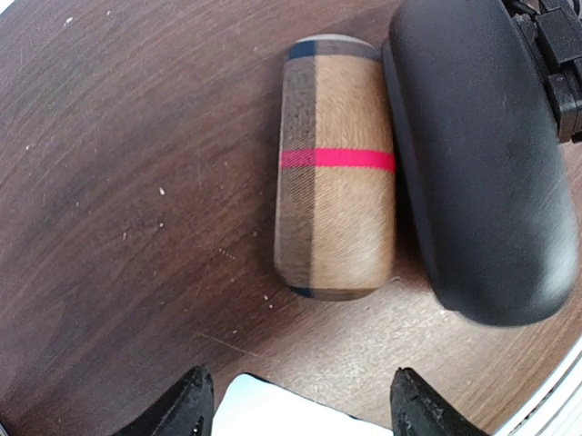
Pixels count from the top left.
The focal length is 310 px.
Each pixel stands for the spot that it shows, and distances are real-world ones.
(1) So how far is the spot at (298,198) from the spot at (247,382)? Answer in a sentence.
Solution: Taking depth into account, the spot at (298,198) and the spot at (247,382) are 11.6 cm apart.
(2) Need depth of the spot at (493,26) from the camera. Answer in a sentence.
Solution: The distance between the lens and the spot at (493,26) is 9.1 cm.
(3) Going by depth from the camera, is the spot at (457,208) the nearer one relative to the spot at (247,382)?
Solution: yes
